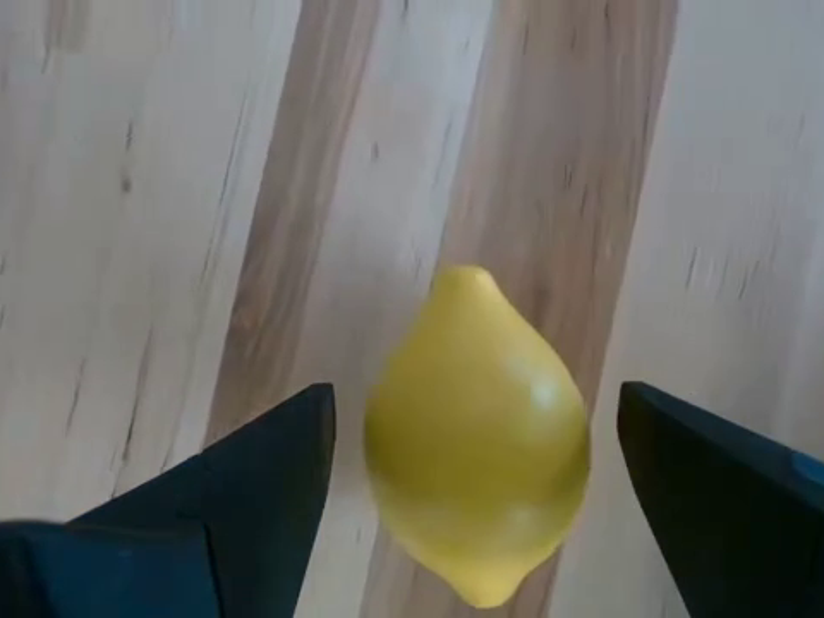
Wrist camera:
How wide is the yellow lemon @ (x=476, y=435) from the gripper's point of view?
4.3cm
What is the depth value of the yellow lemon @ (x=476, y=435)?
9.0cm
